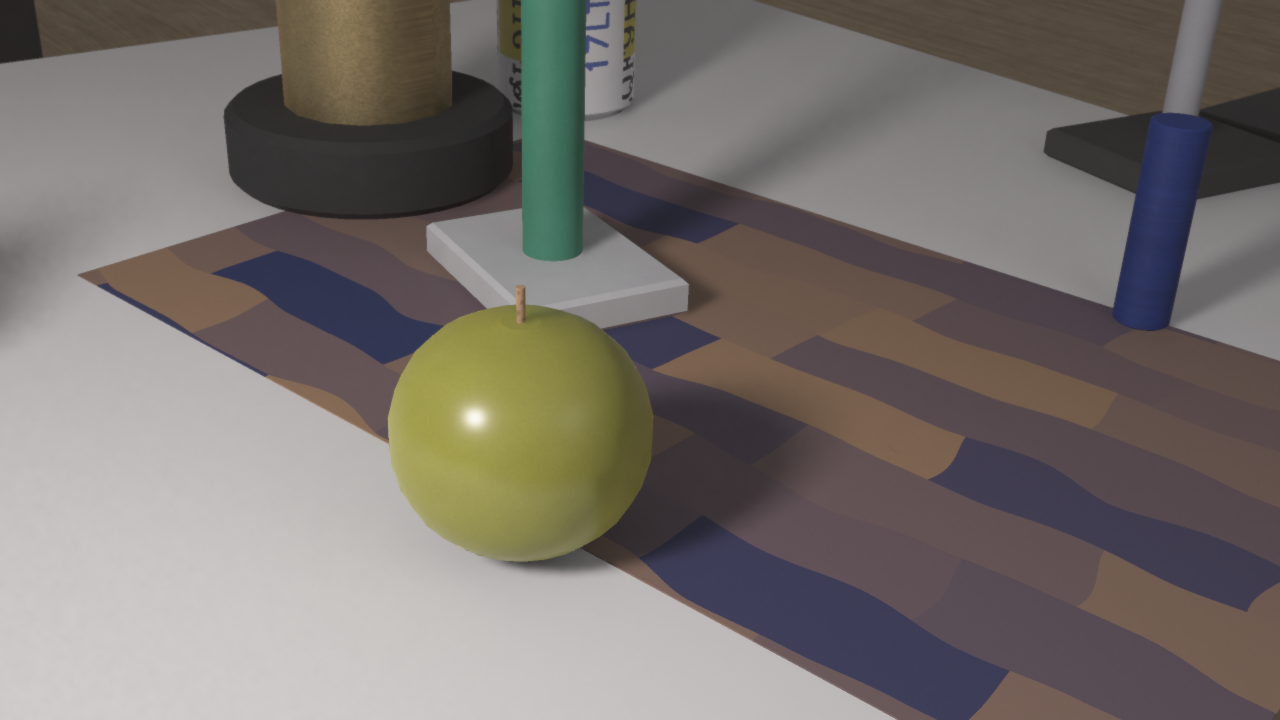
Pixel (522, 495) to the cylinder at (1161, 220), how far, in inches?
=> 11.4 in
Give me the depth of the cylinder at (1161, 220). (in inches)
=> 21.0 in
Distance of pixel (556, 266) from the lens, in inches?
=> 21.8 in
Work out how far pixel (495, 291) is from pixel (242, 367). (in inches)
=> 3.7 in
Please estimate how far pixel (1077, 96) lies from pixel (206, 115). (in inches)
=> 121.0 in
